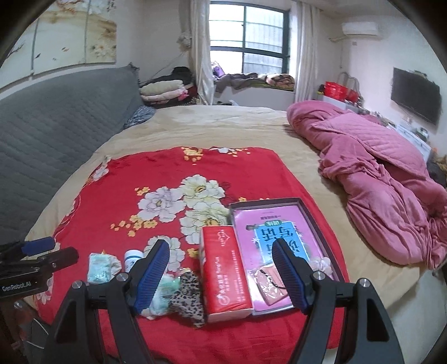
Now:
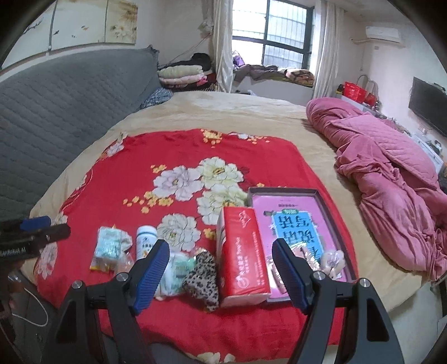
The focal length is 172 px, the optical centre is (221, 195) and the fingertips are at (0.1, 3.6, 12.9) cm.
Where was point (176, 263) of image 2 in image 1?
[161, 284]
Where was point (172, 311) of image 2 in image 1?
[162, 329]
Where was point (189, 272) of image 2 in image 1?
[175, 292]
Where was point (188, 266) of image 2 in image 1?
[173, 286]
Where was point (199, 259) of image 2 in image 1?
[182, 280]
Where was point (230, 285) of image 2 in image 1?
[212, 303]
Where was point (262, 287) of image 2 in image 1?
[244, 303]
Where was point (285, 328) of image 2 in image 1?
[274, 338]
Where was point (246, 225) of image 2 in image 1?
[225, 243]
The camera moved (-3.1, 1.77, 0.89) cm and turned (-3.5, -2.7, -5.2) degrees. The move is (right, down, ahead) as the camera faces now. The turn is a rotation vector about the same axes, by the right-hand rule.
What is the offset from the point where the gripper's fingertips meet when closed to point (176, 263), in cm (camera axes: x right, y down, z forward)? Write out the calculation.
Same point in image 1: (161, 284)
Lens distortion: too large to triangulate
Depth by eye ≈ 26.6 cm
Right of the camera ≈ -7.7 cm
Down from the camera ≈ 11.3 cm
Offset = (right, down, depth) - fingertips = (-7.7, 11.3, 26.6) - (0.1, 3.6, 12.9) = (-7.8, 7.7, 13.7) cm
Between the fingers? no
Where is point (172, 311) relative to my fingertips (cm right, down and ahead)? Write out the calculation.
Same point in image 1: (162, 329)
Lens distortion: too large to triangulate
Depth by eye ≈ 23.6 cm
Right of the camera ≈ -8.4 cm
Down from the camera ≈ 19.6 cm
Offset = (right, down, depth) - fingertips = (-8.4, 19.6, 23.6) - (0.1, 3.6, 12.9) = (-8.5, 16.0, 10.7) cm
Between the fingers? no
